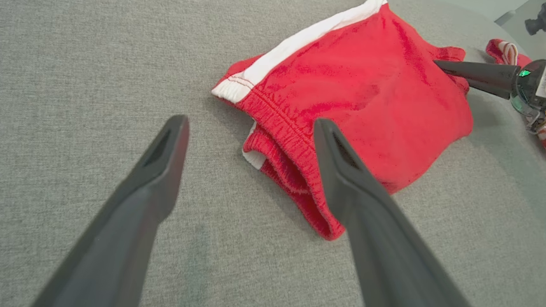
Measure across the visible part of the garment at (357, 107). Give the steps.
Real size: about 14.8 cm
Endpoints: (301, 31), (412, 182)
Apparent size = sqrt((412 - 301)^2 + (182 - 31)^2) = 187 px
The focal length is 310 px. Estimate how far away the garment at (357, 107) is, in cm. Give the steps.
Depth = focal length * real size / apparent size = 310 * 14.8 / 187 = 24.5 cm
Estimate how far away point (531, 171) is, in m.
0.339
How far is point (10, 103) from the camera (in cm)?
17.6
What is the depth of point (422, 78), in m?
0.312
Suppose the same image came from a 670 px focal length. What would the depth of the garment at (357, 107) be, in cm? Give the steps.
Depth = focal length * real size / apparent size = 670 * 14.8 / 187 = 53.0 cm
